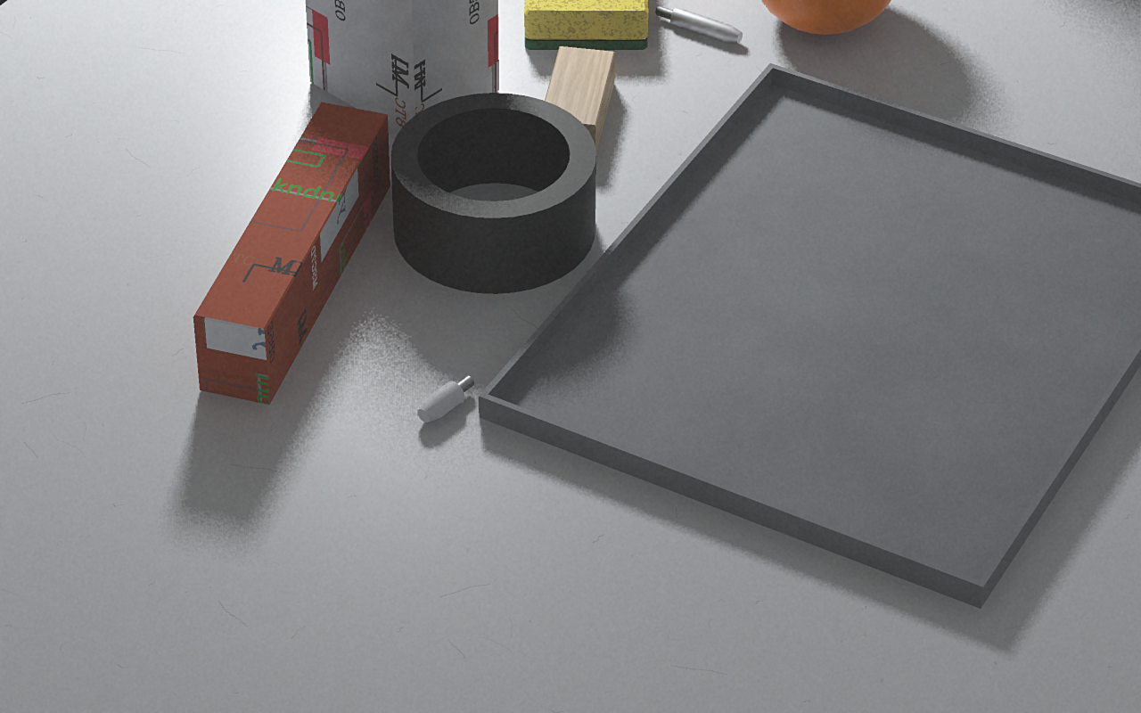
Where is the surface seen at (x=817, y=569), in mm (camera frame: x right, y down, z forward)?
(112, 96, 1529)

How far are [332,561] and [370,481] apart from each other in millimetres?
55

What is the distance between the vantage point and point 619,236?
66.43 inches

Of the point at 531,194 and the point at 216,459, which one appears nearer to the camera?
the point at 216,459

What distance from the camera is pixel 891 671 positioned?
1.481 meters

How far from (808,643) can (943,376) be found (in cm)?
19.1

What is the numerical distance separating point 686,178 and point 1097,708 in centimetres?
40.2

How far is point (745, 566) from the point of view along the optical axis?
1.530 meters

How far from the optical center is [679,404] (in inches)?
63.33

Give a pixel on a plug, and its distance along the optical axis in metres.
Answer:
(444, 399), 1.599 metres

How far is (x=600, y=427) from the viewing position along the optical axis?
1596 millimetres

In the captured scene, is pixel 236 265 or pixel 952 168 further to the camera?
pixel 952 168

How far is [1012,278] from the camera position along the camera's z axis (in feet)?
5.515

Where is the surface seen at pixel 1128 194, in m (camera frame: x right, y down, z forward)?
(0.285, -0.083, 1.726)

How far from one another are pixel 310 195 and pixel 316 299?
5.2 cm

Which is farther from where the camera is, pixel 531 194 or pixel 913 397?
pixel 531 194

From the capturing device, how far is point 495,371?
1631 millimetres

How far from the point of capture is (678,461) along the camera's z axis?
5.178 ft
